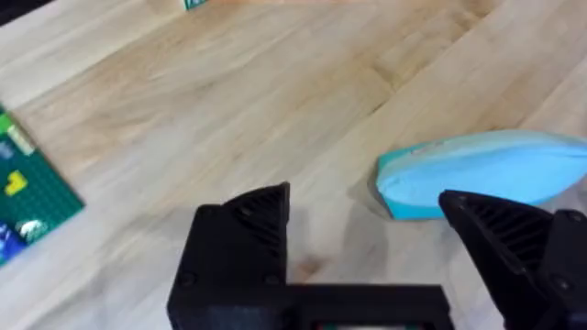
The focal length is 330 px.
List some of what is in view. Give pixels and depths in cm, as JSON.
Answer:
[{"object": "green baseplate", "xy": [22, 192], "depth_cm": 31.0}, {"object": "bag", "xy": [481, 172], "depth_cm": 31.1}]

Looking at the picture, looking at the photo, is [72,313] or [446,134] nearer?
[72,313]

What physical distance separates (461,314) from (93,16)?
512mm

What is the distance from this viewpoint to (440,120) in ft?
1.340

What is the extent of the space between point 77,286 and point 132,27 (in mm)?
272

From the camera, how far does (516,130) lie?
0.324m

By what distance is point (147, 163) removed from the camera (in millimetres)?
338

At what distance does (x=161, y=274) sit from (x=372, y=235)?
0.709 ft

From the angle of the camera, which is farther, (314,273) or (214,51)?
(214,51)

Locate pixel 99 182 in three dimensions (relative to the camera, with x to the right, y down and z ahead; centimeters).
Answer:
(-18.7, 1.4, 32.6)

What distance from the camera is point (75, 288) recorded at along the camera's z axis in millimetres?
301

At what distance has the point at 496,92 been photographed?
0.434m

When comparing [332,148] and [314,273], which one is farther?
[332,148]

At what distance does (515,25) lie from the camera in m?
0.470

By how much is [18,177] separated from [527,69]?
24.03 inches

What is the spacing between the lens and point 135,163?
0.336 meters

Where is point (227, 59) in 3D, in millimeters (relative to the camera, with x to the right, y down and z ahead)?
(-72, -125, 381)

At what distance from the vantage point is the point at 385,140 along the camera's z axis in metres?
0.389
